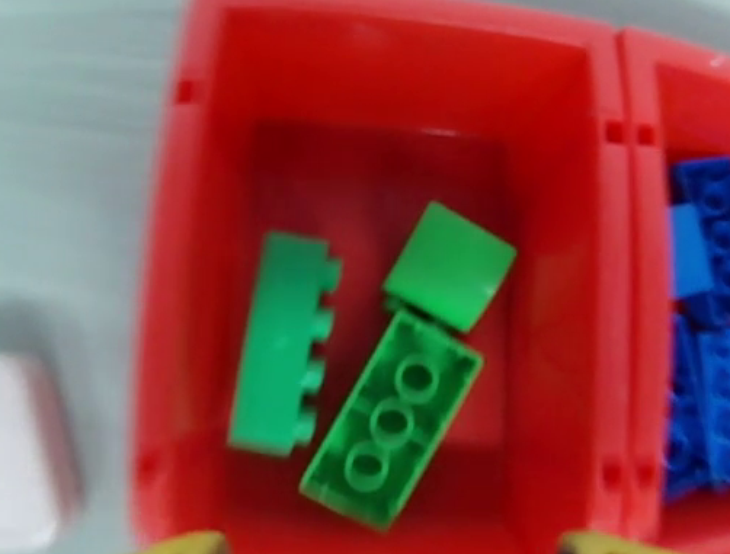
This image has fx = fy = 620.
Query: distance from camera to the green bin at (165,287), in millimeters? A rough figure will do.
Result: 134mm.
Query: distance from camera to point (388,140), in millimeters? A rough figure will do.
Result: 221mm.
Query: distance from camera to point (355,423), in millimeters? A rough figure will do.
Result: 189mm.
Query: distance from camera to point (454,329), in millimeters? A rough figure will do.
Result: 193mm.
